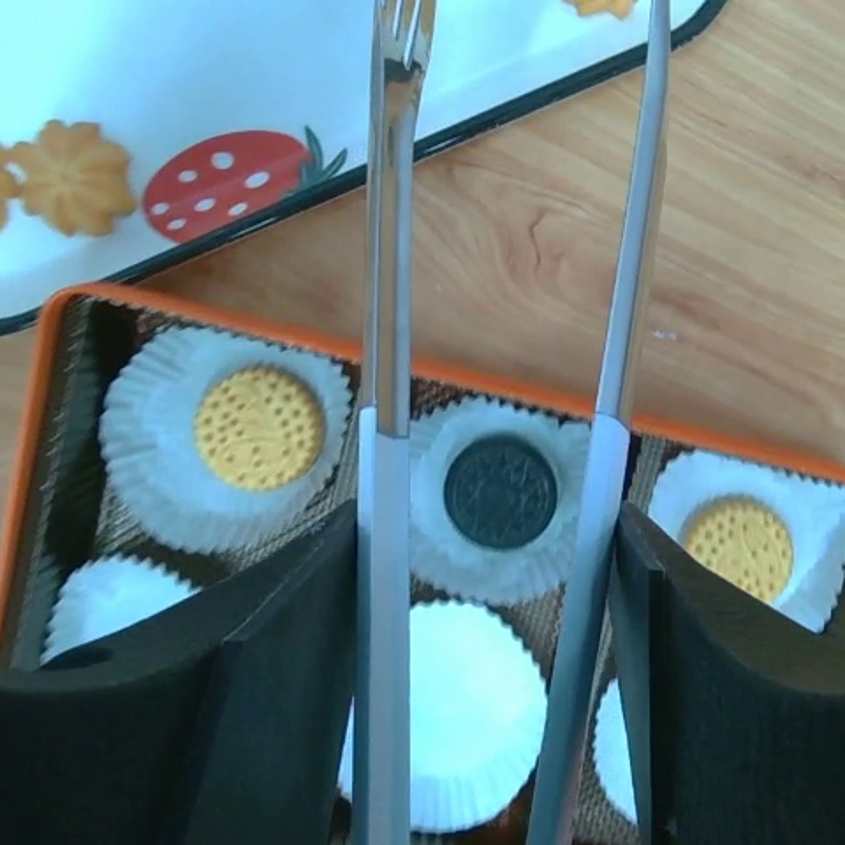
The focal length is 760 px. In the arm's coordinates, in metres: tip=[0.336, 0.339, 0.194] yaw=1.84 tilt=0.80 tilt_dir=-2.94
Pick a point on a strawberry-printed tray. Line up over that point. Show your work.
Strawberry-printed tray: at (217, 83)
Spot straight below the gripper: (475, 438)
Error right in the picture ≈ -0.099 m
Error up in the picture ≈ 0.136 m
Picture right, in the arm's axes = (cos(yaw), sin(yaw)) = (cos(1.84), sin(1.84)) = (-0.266, 0.964)
Picture up, in the arm's axes = (-sin(yaw), cos(yaw)) = (-0.964, -0.266)
Move = error right × picture right + error up × picture up = -0.099 × (-0.266, 0.964) + 0.136 × (-0.964, -0.266) = (-0.105, -0.132) m
Target = tip + move = (0.336, 0.339) + (-0.105, -0.132) = (0.231, 0.207) m
Length of the move = √((-0.105)² + (-0.132)²) = 0.169 m
Lined up before the move (within 0.02 m)? 0.169 ≥ 0.02, so no
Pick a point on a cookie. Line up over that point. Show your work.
Cookie: at (73, 162)
Spot straight below the gripper: (475, 438)
Error right in the picture ≈ -0.153 m
Error up in the picture ≈ 0.106 m
Picture right, in the arm's axes = (cos(yaw), sin(yaw)) = (cos(1.84), sin(1.84)) = (-0.266, 0.964)
Picture up, in the arm's axes = (-sin(yaw), cos(yaw)) = (-0.964, -0.266)
Move = error right × picture right + error up × picture up = -0.153 × (-0.266, 0.964) + 0.106 × (-0.964, -0.266) = (-0.061, -0.176) m
Target = tip + move = (0.336, 0.339) + (-0.061, -0.176) = (0.275, 0.163) m
Length of the move = √((-0.061)² + (-0.176)²) = 0.186 m
Lined up before the move (within 0.02 m)? 0.186 ≥ 0.02, so no
